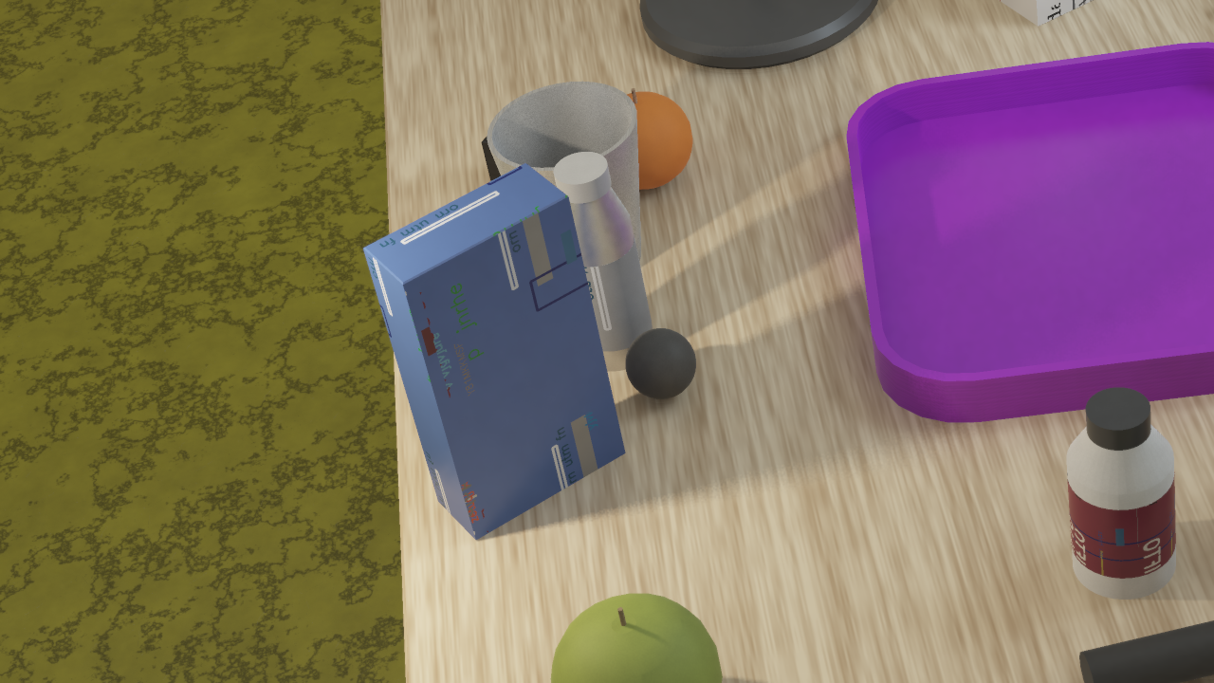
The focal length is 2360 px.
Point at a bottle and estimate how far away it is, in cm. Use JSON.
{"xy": [1121, 498], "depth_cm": 111.5}
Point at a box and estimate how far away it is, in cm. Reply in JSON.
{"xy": [498, 348], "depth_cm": 121.0}
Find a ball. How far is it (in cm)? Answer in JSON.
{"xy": [660, 363], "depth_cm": 130.3}
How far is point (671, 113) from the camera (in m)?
1.456
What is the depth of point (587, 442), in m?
1.279
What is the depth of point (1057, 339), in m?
1.308
